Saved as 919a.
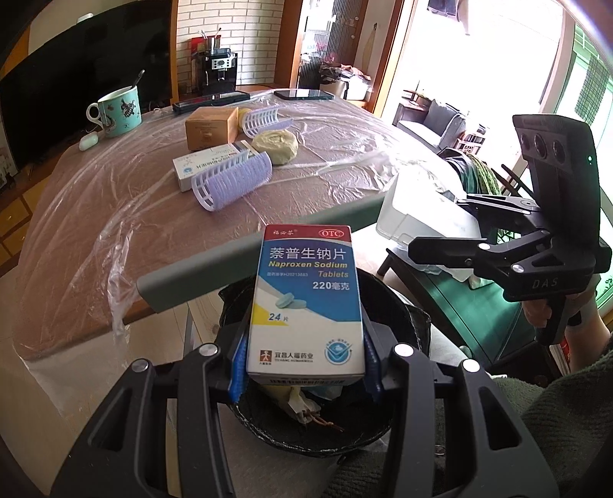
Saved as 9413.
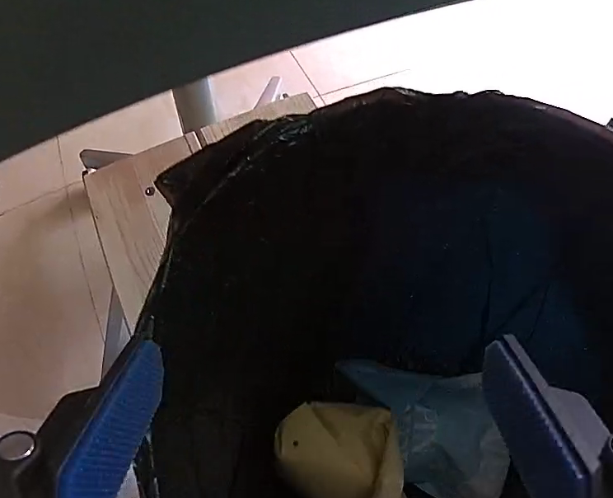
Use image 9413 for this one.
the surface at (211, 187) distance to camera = 16.8 cm
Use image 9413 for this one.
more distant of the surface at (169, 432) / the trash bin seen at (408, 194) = The trash bin seen at (408, 194)
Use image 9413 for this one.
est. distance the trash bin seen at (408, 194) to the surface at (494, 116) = 5.2 cm
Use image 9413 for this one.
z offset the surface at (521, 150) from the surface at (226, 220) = 3.2 cm
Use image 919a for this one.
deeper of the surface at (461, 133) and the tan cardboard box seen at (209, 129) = The surface at (461, 133)
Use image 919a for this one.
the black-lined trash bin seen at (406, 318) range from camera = 27.4 cm
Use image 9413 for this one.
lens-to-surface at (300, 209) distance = 19.5 cm
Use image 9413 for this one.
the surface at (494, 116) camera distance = 19.3 cm
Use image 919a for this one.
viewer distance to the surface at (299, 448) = 16.3 cm
